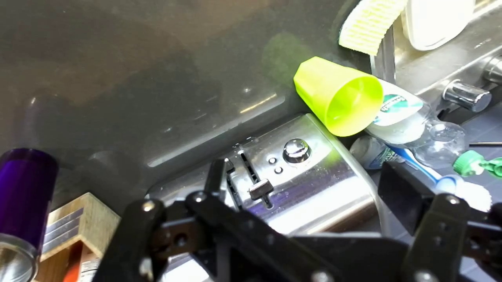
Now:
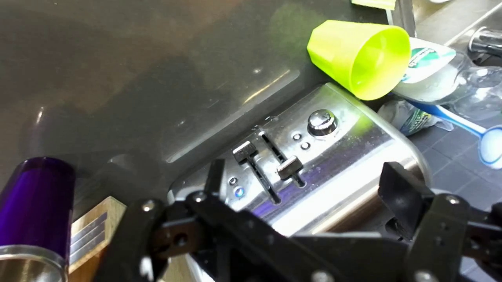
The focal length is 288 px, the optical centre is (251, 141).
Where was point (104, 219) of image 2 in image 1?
[80, 214]
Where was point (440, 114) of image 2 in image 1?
[405, 155]
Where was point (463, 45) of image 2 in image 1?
[438, 93]
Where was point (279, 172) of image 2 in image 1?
[251, 192]
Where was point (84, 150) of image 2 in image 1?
[70, 145]
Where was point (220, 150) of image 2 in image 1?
[200, 162]
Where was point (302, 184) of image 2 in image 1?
[269, 206]
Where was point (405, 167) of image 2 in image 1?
[362, 203]
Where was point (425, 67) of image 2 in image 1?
[395, 113]
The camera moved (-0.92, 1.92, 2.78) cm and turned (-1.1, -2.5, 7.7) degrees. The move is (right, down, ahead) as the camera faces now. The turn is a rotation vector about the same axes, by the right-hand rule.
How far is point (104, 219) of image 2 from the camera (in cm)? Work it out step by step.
In image 1: (80, 214)
Lens distortion: small
Corrected for the turn = (80, 214) rotated by (1.1, 2.5, -7.7) degrees = (108, 227)
Shift in y = 227 - 219 = 8 px, too small to triangulate
Depth by eye ≈ 37.8 cm
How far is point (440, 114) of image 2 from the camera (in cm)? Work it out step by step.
In image 1: (405, 155)
Lens distortion: small
Corrected for the turn = (405, 155) rotated by (1.1, 2.5, -7.7) degrees = (422, 128)
Shift in x = 422 - 440 = -18 px
Pixels from centre = 422 - 251 = 171 px
Depth = (focal length × move right - pixels from centre × move ahead) / shift = (288 × (-0.92) - 171 × 2.78) / (-18) = (-264.96 - 475.38) / (-18) = -740.34 / (-18) = 41.1 cm
